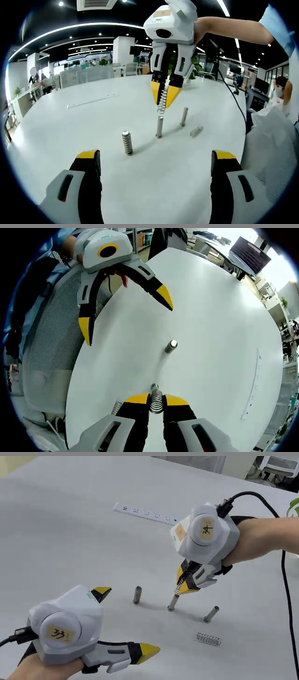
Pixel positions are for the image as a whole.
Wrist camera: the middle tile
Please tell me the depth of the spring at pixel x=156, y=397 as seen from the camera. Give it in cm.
9.9 cm
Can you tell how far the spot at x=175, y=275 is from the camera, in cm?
28.5 cm
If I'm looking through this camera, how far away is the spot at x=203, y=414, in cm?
19.0 cm
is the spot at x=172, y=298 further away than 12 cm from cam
yes
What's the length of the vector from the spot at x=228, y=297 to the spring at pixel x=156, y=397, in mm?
437 mm
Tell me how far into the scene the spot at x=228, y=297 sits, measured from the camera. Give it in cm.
28.2 cm
